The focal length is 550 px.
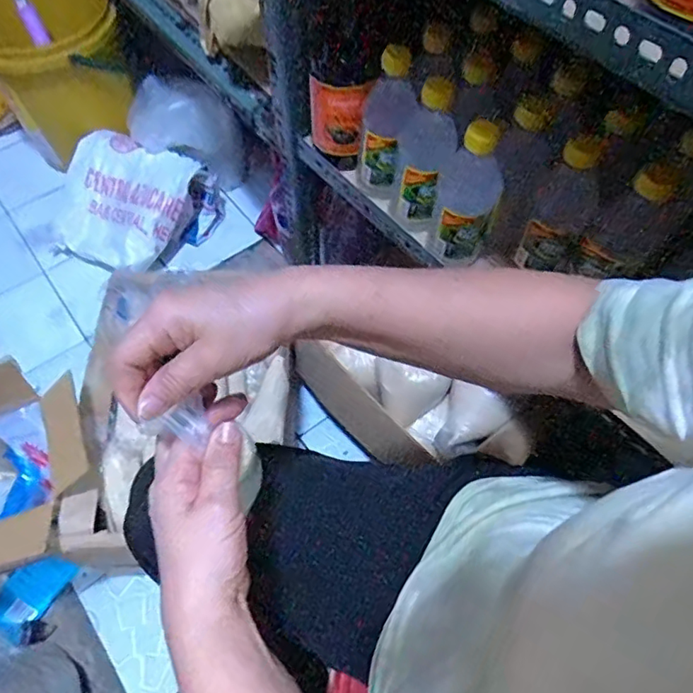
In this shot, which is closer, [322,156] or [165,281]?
[322,156]

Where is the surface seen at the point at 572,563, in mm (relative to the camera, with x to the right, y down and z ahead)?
(107, 102, 261)

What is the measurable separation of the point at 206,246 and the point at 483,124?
785 millimetres

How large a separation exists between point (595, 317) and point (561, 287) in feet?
0.097

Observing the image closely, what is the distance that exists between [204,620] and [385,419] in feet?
1.642

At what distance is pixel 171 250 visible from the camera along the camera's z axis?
1.140 m

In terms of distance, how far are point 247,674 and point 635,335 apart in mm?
275

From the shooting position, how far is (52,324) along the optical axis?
1.023m

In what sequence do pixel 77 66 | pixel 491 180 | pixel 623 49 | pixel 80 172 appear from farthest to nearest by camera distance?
pixel 80 172
pixel 77 66
pixel 491 180
pixel 623 49

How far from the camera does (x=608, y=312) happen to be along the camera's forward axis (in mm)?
311

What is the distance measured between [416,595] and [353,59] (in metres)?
0.520

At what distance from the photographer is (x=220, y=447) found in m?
0.351

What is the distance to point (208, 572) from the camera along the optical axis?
12.45 inches

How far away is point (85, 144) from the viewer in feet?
3.725

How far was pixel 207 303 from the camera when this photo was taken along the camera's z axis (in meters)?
0.317

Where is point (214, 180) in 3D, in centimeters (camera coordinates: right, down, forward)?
(-26.8, -33.7, 112.4)

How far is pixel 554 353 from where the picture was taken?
1.120ft

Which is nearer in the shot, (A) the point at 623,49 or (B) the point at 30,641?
(A) the point at 623,49

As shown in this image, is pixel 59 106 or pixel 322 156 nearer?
pixel 322 156

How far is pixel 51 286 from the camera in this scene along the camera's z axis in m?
1.080

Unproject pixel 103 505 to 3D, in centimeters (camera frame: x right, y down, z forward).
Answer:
(-30.5, 20.1, 69.5)

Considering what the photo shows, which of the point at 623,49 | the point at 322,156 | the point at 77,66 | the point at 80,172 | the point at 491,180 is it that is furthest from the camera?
the point at 80,172

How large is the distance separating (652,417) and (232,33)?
666 mm
